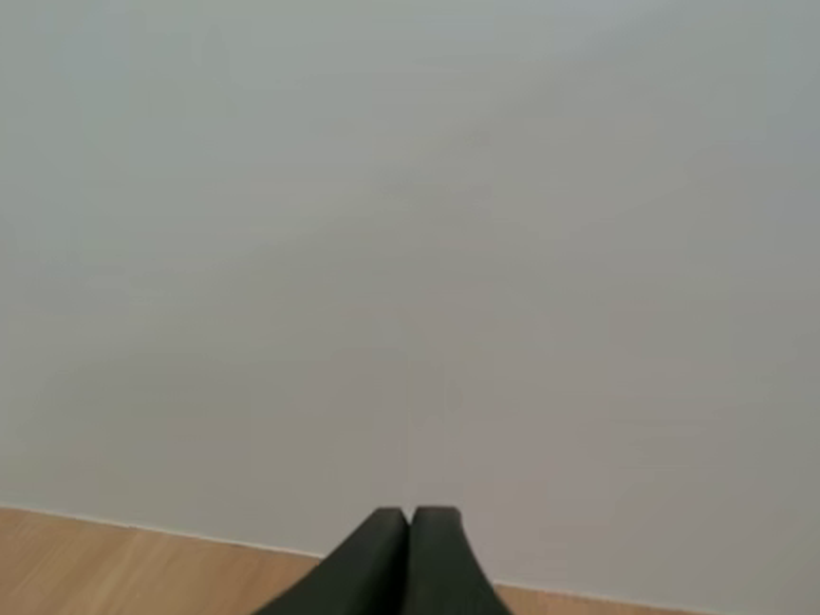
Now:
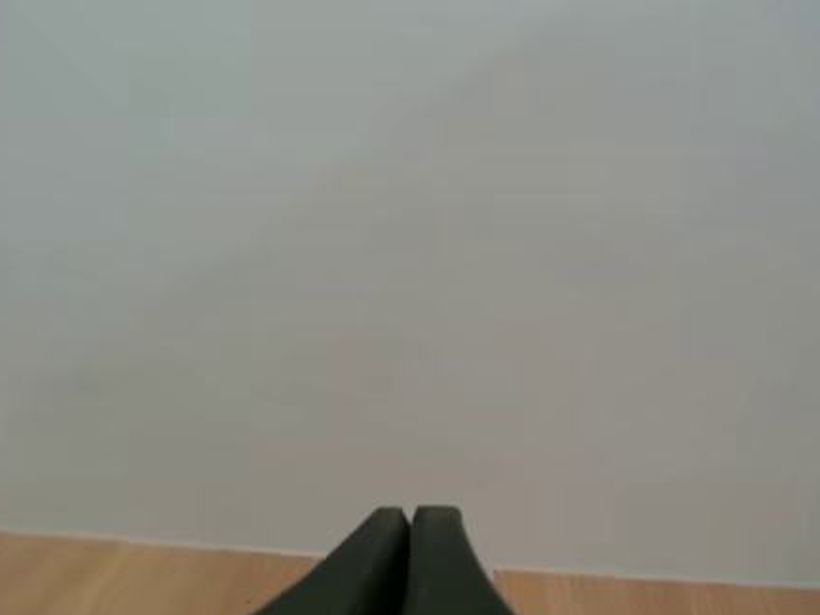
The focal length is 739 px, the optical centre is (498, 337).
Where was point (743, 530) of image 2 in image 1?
[752, 565]
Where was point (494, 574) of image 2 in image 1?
[495, 583]
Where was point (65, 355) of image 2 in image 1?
[87, 348]
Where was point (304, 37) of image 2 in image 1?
[339, 45]
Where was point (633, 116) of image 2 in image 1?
[677, 149]
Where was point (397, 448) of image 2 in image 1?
[412, 461]
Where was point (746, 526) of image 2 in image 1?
[757, 562]
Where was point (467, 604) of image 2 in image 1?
on the gripper
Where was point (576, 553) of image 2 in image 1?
[583, 573]
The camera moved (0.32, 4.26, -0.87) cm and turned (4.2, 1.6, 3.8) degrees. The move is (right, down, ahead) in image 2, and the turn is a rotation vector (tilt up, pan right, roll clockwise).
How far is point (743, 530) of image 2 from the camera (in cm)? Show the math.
Same point in image 1: (752, 565)
Lens distortion: small
With the camera's turn undone = (752, 565) rotated by (-4.2, -1.6, -3.8) degrees = (752, 606)
Shift in y = 606 - 530 = 76 px
Pixels from centre = 606 - 337 = 269 px
Depth = (focal length * move down - pixels from centre * move ahead) / shift = (739 * 4.26 - 269 * (-0.87)) / 76 = (3148.14 - (-234.03)) / 76 = 3382.17 / 76 = 44.5 cm
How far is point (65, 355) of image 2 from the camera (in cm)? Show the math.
Same point in image 1: (87, 348)
Lens distortion: small
With the camera's turn undone = (87, 348) rotated by (-4.2, -1.6, -3.8) degrees = (61, 431)
Shift in y = 431 - 355 = 76 px
Pixels from centre = 431 - 337 = 94 px
Depth = (focal length * move down - pixels from centre * move ahead) / shift = (739 * 4.26 - 94 * (-0.87)) / 76 = (3148.14 - (-81.78)) / 76 = 3229.92 / 76 = 42.5 cm
